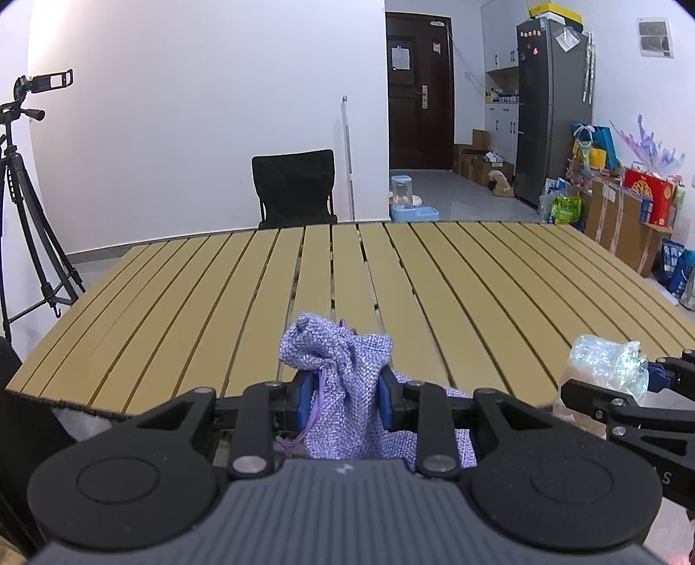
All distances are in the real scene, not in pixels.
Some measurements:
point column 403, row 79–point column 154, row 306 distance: 4109 mm
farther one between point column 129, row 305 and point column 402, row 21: point column 402, row 21
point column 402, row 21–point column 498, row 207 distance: 2746 mm
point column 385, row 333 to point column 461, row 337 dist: 94 mm
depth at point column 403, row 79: 3406 mm
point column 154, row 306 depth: 473 mm
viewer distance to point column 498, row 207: 2630 mm
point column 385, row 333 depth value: 396 mm
